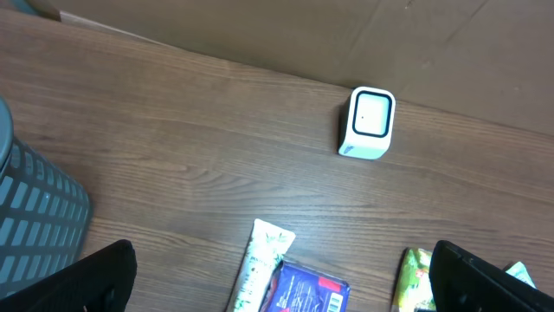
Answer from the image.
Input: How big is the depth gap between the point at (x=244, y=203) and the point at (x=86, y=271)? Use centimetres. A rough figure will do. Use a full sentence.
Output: The front-to-back separation from the point at (x=86, y=271) back to the point at (x=244, y=203) is 45 centimeters.
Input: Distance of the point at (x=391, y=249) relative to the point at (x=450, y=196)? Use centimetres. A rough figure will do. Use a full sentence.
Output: The vector from the point at (x=450, y=196) to the point at (x=391, y=249) has a length of 18 centimeters.
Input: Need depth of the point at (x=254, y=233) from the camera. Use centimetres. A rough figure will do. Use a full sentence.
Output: From where the picture was taken, the point at (x=254, y=233) is about 50 centimeters away.
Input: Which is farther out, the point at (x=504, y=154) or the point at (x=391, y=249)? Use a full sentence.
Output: Checking the point at (x=504, y=154) against the point at (x=391, y=249), the farther from the camera turns out to be the point at (x=504, y=154).
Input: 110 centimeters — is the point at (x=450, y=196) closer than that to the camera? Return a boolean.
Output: True
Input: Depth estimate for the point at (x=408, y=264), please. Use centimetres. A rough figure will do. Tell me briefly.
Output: The point at (x=408, y=264) is at a depth of 51 centimeters.
